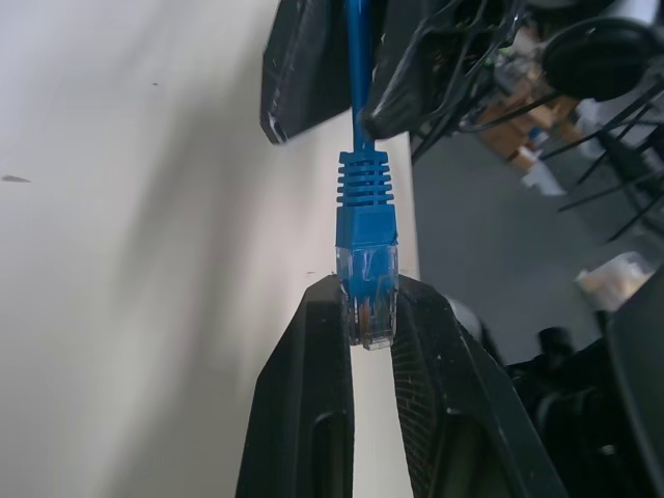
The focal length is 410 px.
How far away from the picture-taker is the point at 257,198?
192 millimetres

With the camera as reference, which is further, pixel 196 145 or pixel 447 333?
pixel 196 145

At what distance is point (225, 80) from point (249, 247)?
107 millimetres

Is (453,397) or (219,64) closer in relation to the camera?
(453,397)

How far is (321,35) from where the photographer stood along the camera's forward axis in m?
0.088

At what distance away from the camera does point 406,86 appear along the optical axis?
86mm

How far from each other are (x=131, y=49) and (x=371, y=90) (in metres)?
0.171

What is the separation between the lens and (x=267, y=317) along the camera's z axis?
0.162m

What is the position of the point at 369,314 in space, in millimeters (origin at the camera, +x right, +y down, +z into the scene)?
(9, 14, 91)

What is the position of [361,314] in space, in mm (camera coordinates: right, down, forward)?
(7, 14, 91)

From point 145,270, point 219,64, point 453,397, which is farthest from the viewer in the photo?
point 219,64

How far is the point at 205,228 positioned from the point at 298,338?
0.361 ft

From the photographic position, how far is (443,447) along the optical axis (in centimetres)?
6.1

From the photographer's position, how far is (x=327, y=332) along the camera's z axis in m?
0.073

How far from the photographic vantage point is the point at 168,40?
21.7 cm

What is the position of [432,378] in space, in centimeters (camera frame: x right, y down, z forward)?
(1.6, 2.0, 6.3)

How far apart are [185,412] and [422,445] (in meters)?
0.089

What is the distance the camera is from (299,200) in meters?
0.204

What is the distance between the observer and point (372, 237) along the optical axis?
0.090 meters

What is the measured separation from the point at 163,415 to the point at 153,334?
2.7 centimetres

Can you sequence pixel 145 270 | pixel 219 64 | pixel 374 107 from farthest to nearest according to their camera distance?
pixel 219 64 → pixel 145 270 → pixel 374 107

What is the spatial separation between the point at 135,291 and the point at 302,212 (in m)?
0.087

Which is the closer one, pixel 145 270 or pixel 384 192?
pixel 384 192
